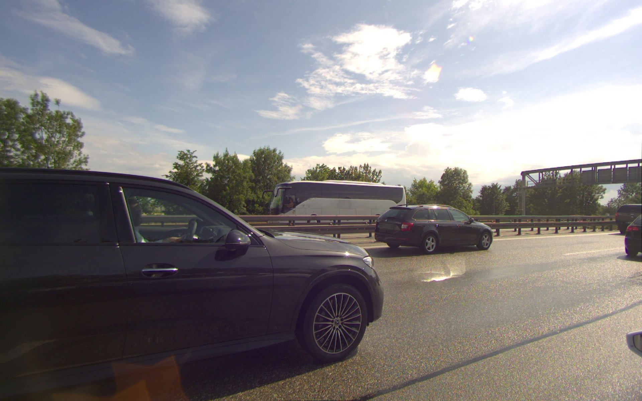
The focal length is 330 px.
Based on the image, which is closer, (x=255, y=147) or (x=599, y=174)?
(x=255, y=147)

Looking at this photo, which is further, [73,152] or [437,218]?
[73,152]

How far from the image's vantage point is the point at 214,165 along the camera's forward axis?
36.1 m

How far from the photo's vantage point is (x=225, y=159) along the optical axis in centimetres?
3459

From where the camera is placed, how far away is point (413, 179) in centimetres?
6756

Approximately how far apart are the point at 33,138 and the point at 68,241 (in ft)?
108

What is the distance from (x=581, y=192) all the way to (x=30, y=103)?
94954mm

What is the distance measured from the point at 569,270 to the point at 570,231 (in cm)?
1420

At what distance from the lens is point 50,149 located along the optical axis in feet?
90.5

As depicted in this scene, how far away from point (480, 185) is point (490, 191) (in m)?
2.83

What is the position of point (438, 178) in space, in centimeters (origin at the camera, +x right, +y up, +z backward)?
(2015, 411, -5763)

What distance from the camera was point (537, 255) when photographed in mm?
9917

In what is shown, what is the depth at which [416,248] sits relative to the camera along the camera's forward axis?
9.78 m

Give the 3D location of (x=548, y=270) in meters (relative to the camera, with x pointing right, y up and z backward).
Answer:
(5.22, -1.50, -7.63)

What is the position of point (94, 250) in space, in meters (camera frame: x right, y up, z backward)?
(-2.17, -0.43, -3.12)

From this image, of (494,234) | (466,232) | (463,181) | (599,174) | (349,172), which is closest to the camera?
(466,232)

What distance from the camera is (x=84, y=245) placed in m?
3.00

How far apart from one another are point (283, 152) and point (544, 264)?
3723 centimetres

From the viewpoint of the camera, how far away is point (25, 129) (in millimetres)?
30356

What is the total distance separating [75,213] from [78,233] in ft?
0.61

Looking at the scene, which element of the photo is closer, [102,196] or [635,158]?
[102,196]

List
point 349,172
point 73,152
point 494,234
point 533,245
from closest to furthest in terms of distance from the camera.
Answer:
point 533,245 < point 494,234 < point 73,152 < point 349,172

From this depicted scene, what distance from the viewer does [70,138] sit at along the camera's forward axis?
3118 centimetres
